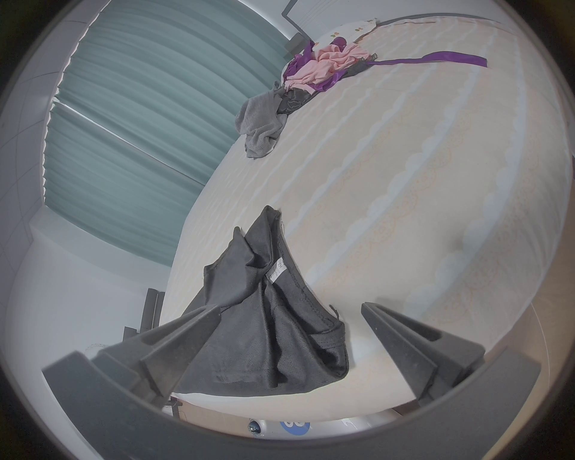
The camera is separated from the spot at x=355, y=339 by 9.5 cm.
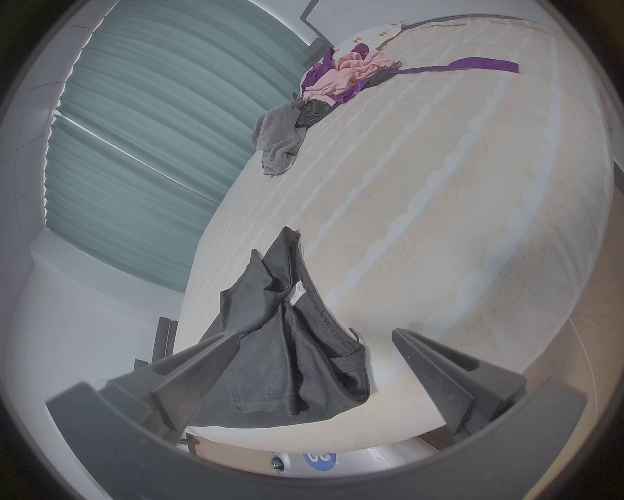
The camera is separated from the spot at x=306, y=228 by 23.2 cm.
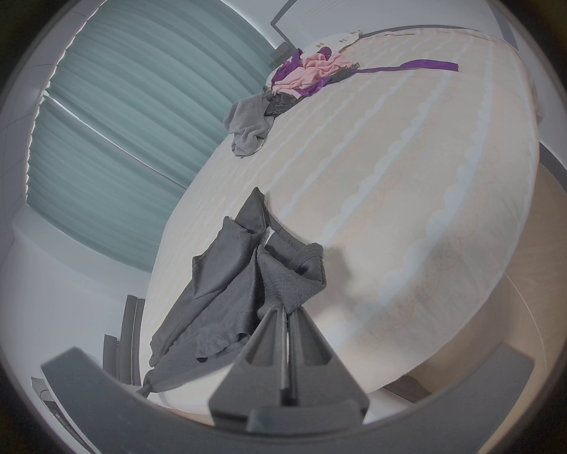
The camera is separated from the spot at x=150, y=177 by 129.4 cm.
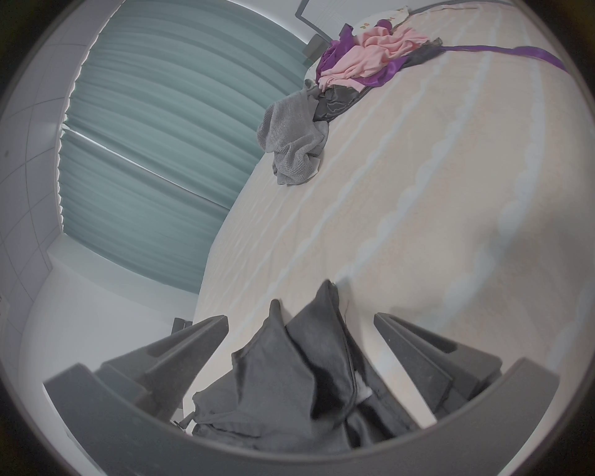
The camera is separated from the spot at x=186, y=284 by 217.8 cm.
